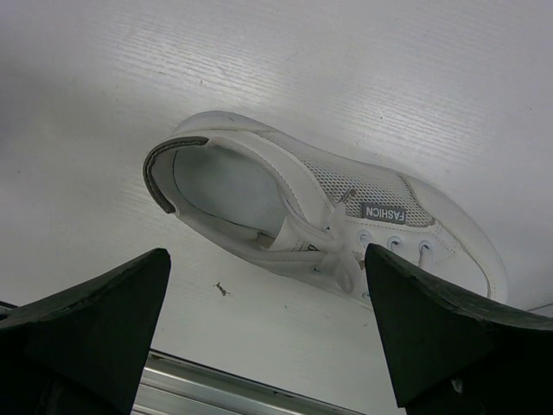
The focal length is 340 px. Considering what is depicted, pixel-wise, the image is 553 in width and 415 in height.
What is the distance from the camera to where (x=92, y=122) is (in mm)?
241

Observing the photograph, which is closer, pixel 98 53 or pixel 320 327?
pixel 98 53

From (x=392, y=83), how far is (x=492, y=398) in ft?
0.664

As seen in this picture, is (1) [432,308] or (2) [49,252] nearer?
(1) [432,308]

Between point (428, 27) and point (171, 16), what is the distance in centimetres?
16.6

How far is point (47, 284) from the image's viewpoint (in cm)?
27.2

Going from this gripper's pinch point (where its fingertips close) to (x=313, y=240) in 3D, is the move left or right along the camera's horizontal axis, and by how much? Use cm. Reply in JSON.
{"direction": "right", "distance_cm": 2.2}

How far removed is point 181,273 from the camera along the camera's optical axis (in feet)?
0.864

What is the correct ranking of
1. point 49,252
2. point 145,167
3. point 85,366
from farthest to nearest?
1. point 49,252
2. point 145,167
3. point 85,366

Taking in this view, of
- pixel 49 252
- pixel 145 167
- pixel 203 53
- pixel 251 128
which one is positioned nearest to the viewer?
pixel 145 167

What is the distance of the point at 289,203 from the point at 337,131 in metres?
0.085

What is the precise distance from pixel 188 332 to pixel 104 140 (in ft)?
0.527

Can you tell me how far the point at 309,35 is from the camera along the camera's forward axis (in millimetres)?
221

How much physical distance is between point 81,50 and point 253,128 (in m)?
0.141

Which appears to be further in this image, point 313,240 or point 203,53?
point 203,53

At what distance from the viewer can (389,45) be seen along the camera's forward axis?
21.9 centimetres

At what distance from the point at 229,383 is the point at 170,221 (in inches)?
5.69

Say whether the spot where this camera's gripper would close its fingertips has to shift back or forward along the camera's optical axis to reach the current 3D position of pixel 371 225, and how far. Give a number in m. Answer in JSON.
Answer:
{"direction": "forward", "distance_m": 0.035}

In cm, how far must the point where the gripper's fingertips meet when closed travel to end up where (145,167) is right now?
7.1

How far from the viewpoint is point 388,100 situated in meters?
0.227

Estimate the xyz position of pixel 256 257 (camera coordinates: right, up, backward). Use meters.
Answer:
(-0.011, -0.025, -0.178)

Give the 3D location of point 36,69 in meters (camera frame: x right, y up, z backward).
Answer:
(-0.168, 0.098, -0.235)

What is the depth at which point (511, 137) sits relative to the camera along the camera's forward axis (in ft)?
0.747

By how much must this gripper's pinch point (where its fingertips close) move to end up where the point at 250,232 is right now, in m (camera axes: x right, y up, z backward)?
(-0.012, 0.006, -0.061)

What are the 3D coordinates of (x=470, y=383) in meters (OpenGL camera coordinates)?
(0.039, -0.035, -0.069)

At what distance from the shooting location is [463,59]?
0.717 ft

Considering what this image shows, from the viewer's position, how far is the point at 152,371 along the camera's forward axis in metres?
0.284
